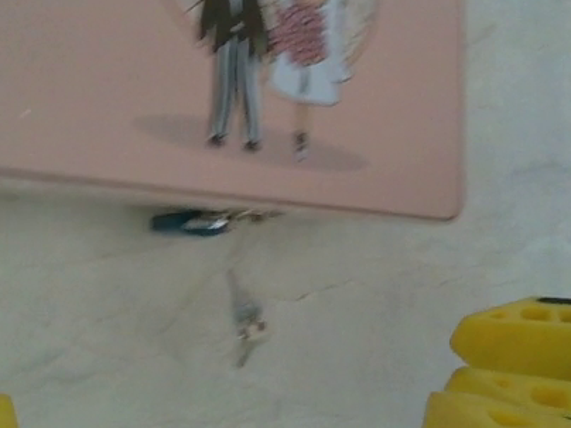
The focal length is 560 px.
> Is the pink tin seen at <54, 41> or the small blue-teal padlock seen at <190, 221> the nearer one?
the pink tin
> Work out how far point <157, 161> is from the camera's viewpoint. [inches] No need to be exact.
7 in
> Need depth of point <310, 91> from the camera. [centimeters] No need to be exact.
21 cm
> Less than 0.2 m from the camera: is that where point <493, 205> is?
no
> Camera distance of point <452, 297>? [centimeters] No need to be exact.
43 cm
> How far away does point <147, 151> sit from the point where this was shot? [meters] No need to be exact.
0.17 m
